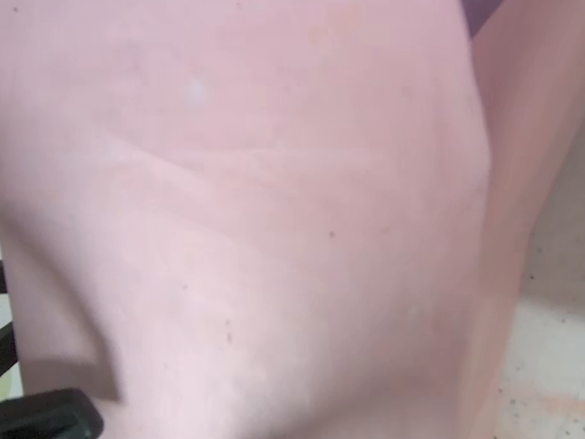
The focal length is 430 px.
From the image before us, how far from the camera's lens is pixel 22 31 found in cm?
10.0

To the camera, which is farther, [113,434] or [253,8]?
[113,434]

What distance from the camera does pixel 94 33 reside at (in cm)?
8.7

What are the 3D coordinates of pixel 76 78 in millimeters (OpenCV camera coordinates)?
(-42, -25, 92)

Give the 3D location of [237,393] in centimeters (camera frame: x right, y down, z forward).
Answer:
(-1.0, 3.2, 8.5)

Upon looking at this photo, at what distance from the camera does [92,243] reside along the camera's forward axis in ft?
0.333

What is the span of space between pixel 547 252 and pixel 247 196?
9.3cm

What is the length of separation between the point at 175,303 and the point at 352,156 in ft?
0.163

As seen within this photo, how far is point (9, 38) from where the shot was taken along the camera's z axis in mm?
104

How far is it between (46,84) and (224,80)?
1.95 inches

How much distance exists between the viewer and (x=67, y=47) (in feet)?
0.303

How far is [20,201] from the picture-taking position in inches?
4.59

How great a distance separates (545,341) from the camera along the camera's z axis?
120mm

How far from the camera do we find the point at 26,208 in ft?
0.378

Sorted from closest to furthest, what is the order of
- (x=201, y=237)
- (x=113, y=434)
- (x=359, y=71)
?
(x=359, y=71) → (x=201, y=237) → (x=113, y=434)

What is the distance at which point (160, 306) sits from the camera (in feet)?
0.303

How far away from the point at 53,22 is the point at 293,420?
8.6 centimetres

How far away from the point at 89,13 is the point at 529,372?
0.460 feet

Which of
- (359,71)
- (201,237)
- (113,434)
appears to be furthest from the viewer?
(113,434)

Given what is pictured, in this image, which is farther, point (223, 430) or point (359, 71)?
point (223, 430)

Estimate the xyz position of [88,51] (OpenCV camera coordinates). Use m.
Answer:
(-0.038, -0.029, 0.089)

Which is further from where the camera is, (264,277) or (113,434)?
(113,434)

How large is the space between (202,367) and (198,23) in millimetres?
60
